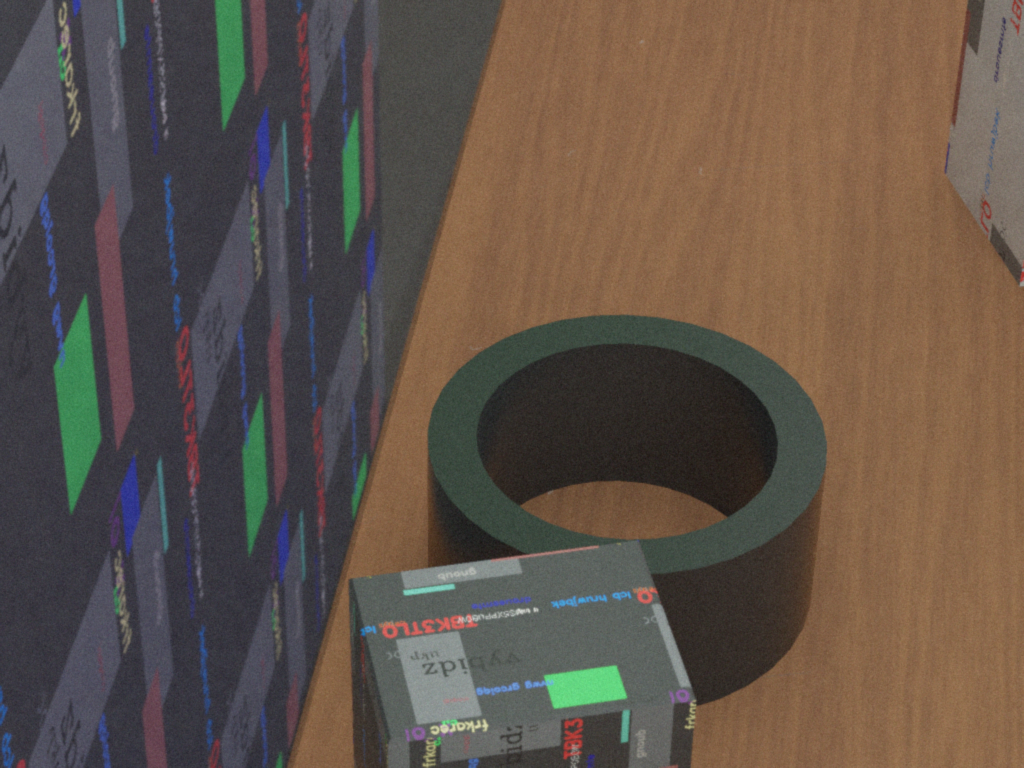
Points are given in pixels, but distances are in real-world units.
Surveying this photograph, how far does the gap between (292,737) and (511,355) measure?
1264mm

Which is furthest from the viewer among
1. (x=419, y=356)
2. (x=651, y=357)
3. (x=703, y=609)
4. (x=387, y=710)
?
(x=419, y=356)

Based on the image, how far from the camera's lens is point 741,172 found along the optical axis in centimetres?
88.5

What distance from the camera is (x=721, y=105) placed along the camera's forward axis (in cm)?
91.4

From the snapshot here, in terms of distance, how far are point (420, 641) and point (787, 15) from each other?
40.7cm

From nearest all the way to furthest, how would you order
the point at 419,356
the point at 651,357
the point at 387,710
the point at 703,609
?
the point at 387,710 < the point at 703,609 < the point at 651,357 < the point at 419,356

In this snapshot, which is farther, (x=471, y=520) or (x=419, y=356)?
(x=419, y=356)

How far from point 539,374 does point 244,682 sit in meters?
1.059

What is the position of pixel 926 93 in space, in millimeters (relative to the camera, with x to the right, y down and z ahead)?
(135, -95, 921)

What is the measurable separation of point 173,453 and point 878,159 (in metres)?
0.681

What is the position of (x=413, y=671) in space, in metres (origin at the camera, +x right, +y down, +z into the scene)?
(-0.021, 0.061, 0.603)

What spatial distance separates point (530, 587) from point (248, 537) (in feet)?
3.669

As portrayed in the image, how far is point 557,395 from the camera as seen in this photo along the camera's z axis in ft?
2.447

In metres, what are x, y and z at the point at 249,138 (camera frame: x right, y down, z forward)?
(-0.150, -0.140, 1.609)

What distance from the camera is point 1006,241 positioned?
84.4 centimetres

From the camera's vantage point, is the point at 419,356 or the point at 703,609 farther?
the point at 419,356

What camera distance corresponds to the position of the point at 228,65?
1533 mm

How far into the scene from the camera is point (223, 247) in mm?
1568

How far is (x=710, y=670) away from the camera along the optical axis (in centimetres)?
69.8

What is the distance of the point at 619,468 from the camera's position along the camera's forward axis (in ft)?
2.517

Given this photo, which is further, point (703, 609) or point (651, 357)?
point (651, 357)

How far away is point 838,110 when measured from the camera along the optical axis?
2.993 feet

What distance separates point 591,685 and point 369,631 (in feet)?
0.165
